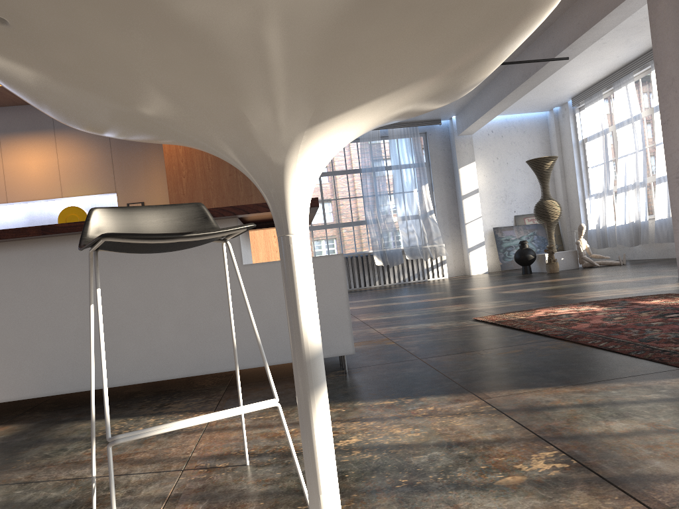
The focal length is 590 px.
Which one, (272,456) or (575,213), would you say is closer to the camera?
(272,456)

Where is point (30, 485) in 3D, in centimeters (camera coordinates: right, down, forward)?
(-108, 71, 190)

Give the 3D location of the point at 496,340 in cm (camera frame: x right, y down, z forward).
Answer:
(84, 47, 375)

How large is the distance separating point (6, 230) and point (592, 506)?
2825mm

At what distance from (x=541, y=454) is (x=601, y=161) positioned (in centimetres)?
1291

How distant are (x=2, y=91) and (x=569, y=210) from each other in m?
13.0

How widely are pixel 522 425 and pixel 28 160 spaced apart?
5319 mm

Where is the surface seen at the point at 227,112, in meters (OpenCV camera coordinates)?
(-0.19, -0.21, 0.80)

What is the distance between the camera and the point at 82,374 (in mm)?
3009

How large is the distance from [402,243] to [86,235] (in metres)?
13.4

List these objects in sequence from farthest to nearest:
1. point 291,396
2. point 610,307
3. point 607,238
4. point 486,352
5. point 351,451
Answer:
point 607,238 → point 610,307 → point 486,352 → point 291,396 → point 351,451

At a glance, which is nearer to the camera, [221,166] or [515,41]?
[515,41]

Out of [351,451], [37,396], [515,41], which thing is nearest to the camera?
[515,41]

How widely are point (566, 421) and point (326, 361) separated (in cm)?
203

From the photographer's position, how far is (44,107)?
94 cm

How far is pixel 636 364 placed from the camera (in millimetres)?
2624

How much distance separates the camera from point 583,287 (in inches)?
276

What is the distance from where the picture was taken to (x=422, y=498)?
1.43m

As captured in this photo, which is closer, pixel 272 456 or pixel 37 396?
pixel 272 456

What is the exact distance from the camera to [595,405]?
2.06 metres

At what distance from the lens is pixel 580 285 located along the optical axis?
7.34 metres

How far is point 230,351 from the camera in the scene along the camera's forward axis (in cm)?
311

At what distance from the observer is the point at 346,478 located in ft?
5.36
